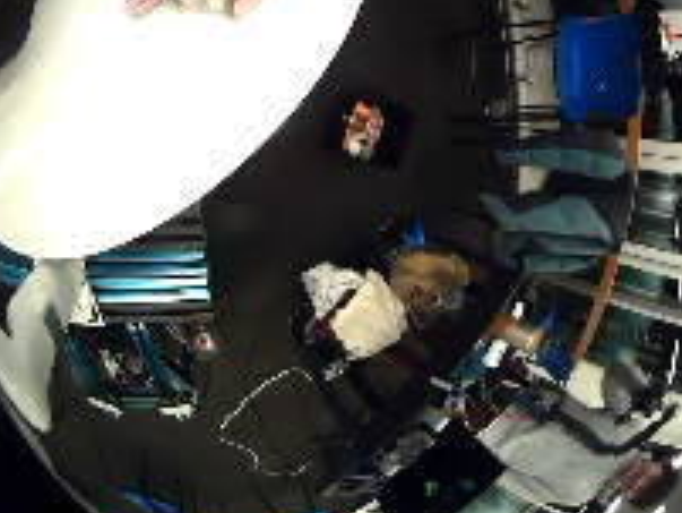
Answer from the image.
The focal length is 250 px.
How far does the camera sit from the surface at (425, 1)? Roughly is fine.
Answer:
36 in
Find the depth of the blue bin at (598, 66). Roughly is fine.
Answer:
18 in
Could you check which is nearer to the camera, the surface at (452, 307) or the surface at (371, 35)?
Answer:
The surface at (371, 35)
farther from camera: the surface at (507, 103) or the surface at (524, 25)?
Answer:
The surface at (507, 103)
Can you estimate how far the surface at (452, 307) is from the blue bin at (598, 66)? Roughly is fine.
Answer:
54 in
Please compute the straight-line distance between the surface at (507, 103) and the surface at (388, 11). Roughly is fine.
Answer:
51 in
